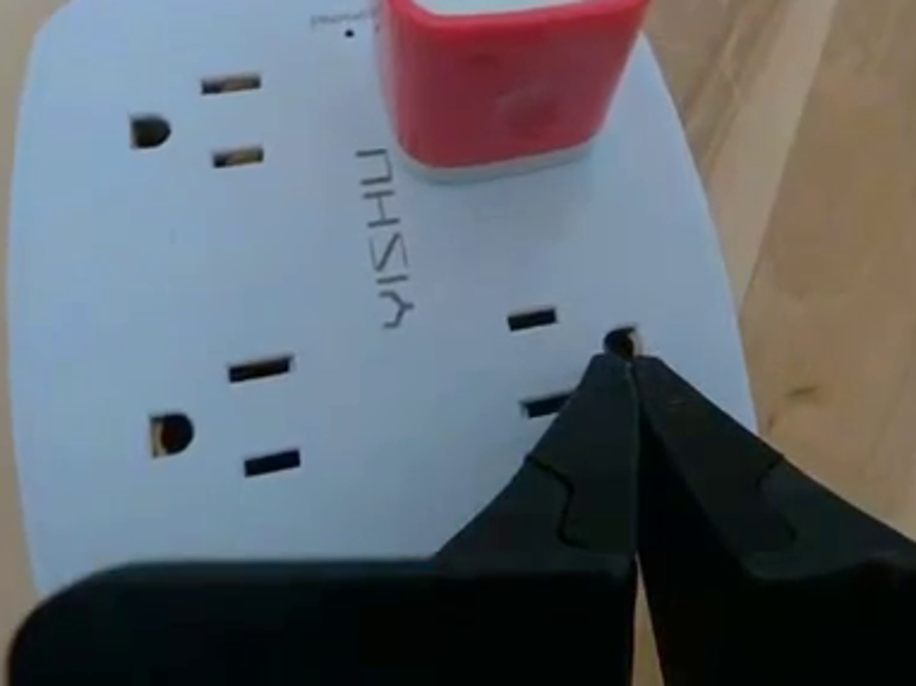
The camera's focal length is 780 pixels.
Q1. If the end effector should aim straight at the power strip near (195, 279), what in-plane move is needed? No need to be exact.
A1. left: 6 centimeters, up: 2 centimeters

